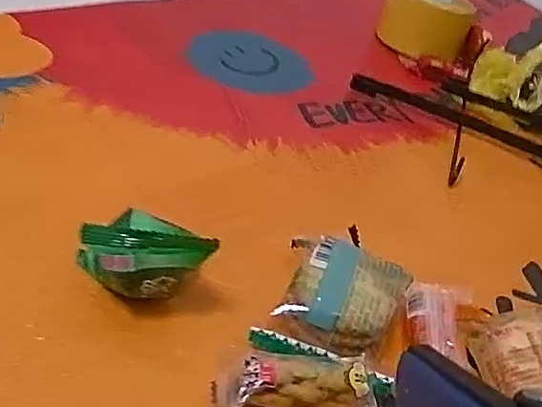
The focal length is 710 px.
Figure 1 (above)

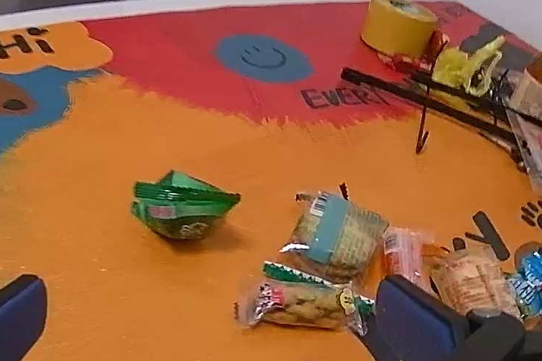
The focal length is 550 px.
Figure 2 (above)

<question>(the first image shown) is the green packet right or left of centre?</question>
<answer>left</answer>
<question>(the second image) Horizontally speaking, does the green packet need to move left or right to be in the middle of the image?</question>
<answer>right</answer>
